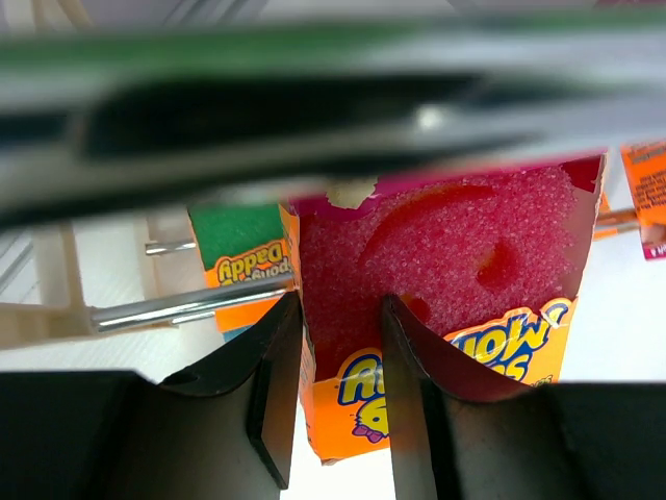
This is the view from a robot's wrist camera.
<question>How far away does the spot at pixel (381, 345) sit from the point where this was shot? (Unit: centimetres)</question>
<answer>14.0 cm</answer>
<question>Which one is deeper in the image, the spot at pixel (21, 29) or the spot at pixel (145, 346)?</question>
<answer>the spot at pixel (145, 346)</answer>
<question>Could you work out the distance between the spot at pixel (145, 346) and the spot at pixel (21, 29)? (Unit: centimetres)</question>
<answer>24.5 cm</answer>
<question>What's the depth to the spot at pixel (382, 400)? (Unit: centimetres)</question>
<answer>15.0 cm</answer>
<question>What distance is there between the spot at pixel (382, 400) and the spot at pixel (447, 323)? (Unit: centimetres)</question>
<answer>3.8 cm</answer>
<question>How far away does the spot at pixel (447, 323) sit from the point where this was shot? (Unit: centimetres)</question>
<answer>14.3 cm</answer>
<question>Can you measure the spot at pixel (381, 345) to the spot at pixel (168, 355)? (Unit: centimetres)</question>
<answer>26.5 cm</answer>
